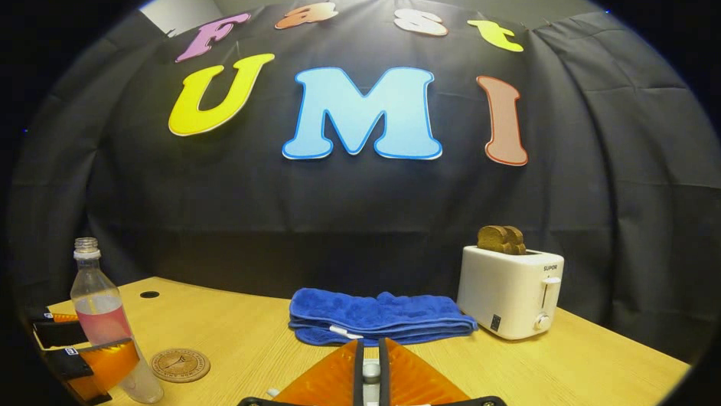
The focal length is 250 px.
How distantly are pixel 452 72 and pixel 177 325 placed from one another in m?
0.97

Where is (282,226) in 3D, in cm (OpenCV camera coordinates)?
(-18.7, 5.9, 56.0)

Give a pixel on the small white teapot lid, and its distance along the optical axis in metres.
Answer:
(372, 370), 0.090 metres

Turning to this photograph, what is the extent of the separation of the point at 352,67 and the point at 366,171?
0.37 m

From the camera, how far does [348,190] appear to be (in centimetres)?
56.4

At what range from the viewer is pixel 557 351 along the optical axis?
0.742 feet

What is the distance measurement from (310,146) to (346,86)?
0.22 meters

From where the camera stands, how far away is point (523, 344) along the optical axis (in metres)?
0.28

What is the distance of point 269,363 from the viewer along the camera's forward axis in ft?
0.82

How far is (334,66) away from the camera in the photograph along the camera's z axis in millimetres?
609

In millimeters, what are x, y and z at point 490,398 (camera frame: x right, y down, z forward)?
(46, 74, 49)

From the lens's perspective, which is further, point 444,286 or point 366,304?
point 444,286

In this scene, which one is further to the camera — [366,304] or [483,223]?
[483,223]

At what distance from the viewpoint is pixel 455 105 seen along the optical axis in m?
0.59

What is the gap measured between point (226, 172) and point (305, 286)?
15.31 inches

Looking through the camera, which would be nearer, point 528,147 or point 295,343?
point 295,343

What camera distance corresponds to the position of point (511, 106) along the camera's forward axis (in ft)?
1.96

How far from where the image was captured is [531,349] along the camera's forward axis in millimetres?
258
